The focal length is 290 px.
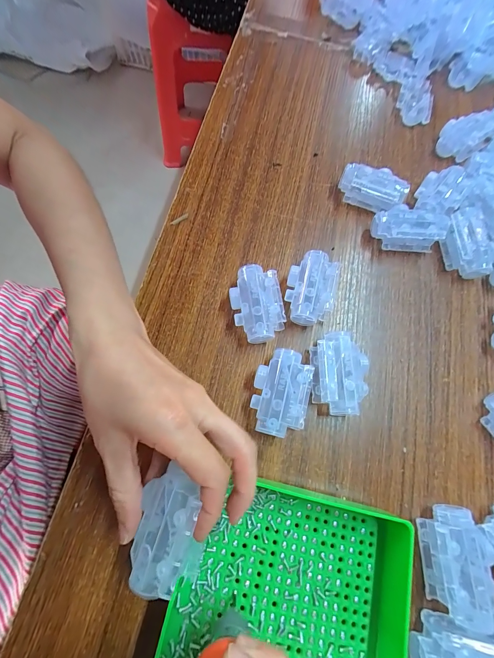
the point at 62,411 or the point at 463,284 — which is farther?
the point at 62,411

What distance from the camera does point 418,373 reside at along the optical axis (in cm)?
26.5

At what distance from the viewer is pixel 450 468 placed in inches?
9.53

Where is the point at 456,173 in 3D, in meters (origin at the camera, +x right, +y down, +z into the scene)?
(0.223, -0.167, 0.306)

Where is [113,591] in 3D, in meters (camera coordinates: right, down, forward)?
(-0.096, 0.188, 0.206)

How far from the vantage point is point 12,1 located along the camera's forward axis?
46.70 inches

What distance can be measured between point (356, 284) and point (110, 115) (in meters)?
1.375

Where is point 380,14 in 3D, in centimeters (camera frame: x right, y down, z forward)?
(17.6, -41.5, 37.7)

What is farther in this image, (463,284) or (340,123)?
(340,123)

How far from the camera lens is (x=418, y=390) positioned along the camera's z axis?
0.260m

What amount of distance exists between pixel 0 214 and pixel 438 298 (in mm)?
1422

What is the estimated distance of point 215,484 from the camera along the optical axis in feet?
0.525

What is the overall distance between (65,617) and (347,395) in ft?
0.842

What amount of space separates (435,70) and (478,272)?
300mm

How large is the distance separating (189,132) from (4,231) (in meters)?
0.811

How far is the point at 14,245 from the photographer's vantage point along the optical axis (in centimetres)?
113.5

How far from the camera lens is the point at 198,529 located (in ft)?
0.546

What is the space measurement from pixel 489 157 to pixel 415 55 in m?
0.178

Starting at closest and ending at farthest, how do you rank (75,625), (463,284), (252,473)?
(252,473) < (75,625) < (463,284)

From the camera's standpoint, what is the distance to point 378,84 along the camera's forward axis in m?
0.373

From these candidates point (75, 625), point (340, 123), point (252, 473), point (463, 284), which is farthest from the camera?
point (340, 123)

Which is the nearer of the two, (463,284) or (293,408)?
(293,408)

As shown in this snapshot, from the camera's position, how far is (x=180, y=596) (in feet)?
0.645
